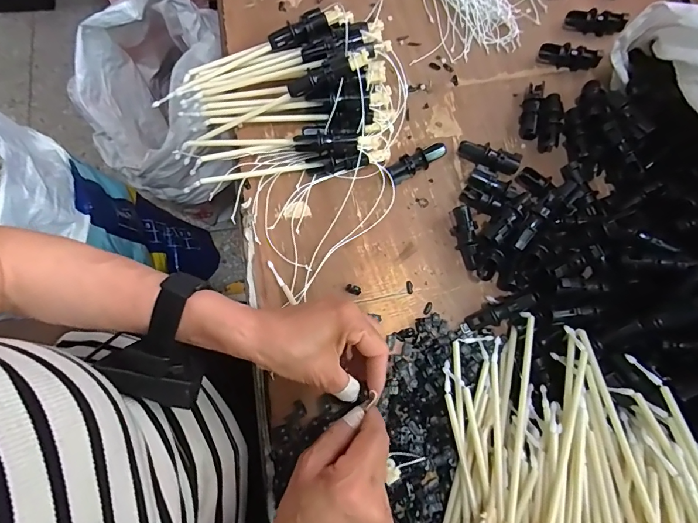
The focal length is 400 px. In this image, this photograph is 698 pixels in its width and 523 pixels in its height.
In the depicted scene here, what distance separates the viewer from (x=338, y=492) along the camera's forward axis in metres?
0.260

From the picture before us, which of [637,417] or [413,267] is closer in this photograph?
[637,417]

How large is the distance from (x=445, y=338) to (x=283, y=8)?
17.03 inches

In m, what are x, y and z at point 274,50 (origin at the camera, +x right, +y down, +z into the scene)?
(-0.083, -0.234, 0.446)

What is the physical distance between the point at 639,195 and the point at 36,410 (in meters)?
0.520

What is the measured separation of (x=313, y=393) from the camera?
1.288ft

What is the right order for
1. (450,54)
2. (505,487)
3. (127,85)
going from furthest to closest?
(127,85) > (450,54) > (505,487)

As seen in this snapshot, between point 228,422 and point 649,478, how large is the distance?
0.349 m

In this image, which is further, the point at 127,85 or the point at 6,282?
the point at 127,85

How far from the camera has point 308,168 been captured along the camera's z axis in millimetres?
434

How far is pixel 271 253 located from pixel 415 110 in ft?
0.764

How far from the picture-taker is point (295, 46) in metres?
0.446

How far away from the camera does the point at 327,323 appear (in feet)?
0.979

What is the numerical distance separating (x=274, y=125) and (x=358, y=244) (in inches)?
6.50

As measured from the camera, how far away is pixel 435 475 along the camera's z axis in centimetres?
37.5

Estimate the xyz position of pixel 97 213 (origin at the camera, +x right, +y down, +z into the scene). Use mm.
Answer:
(-412, -78, 661)

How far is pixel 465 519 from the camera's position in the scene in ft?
1.142

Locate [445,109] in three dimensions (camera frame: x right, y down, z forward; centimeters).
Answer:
(11.3, -17.6, 46.8)

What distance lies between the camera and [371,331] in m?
0.309

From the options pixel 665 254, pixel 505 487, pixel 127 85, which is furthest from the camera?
pixel 127 85

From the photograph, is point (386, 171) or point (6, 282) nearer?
point (6, 282)

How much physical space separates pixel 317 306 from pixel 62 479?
177 millimetres

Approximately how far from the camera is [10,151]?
0.488 metres
